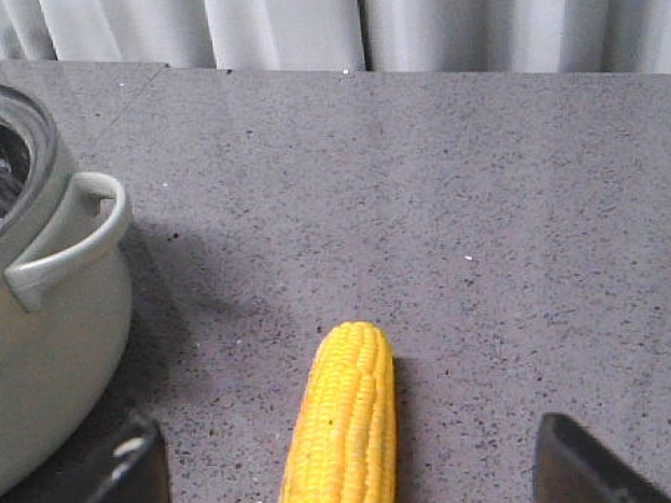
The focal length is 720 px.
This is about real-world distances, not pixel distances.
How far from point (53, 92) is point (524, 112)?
0.444 meters

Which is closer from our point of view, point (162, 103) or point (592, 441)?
point (592, 441)

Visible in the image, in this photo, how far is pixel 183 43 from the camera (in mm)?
719

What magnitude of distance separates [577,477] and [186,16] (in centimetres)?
68.4

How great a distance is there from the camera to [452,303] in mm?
427

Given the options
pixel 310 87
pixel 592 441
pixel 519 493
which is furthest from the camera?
pixel 310 87

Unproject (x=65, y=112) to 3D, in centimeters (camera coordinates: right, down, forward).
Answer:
(-24.7, -12.7, 67.4)

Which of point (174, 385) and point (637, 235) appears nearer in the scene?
point (174, 385)

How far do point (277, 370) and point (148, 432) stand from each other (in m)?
0.299

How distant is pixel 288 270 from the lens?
0.470 metres

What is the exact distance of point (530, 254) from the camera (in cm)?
45.1

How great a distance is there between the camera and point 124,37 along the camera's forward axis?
2.381 ft

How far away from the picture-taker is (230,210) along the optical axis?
53.0 centimetres

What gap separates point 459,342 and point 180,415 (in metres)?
0.158

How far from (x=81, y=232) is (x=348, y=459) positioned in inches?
6.25

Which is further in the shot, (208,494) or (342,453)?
(208,494)

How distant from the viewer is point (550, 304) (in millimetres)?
417

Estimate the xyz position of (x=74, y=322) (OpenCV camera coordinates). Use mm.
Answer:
(-122, 33, 342)

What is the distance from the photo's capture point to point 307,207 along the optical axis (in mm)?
520

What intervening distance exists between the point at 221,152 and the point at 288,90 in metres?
0.105

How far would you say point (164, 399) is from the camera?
39.9 cm

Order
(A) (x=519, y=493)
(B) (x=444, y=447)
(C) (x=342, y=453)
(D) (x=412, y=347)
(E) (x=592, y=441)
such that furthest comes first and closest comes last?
(D) (x=412, y=347) → (B) (x=444, y=447) → (A) (x=519, y=493) → (C) (x=342, y=453) → (E) (x=592, y=441)

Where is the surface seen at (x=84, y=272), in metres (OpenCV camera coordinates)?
(-0.117, 0.010, 0.342)
